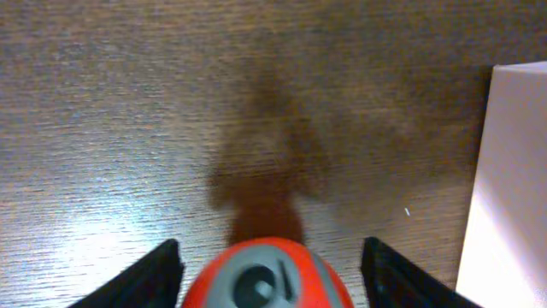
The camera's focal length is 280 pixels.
Question: Can you estimate how far pixel <162, 191> is from the box wall @ <506, 179>?
Answer: Roughly 12.1 cm

Question: Does the box wall @ <506, 179> or pixel <204, 247> sit farther from the camera?
Answer: Pixel <204, 247>

Question: How far does the camera sit from pixel <162, 191>?
Answer: Roughly 10.8 cm

Question: Estimate the camera's range to pixel <110, 128>.
Answer: Roughly 9.9 cm

Question: Any idea how far pixel <433, 68> is from pixel <235, 39>?
Answer: Roughly 6.8 cm

Question: What's the camera's distance to pixel <235, 39>?
Answer: Roughly 9.0 cm

Question: I need the actual distance from pixel <306, 55> to pixel <204, 247>, not the on-screen one.
Answer: Roughly 8.7 cm

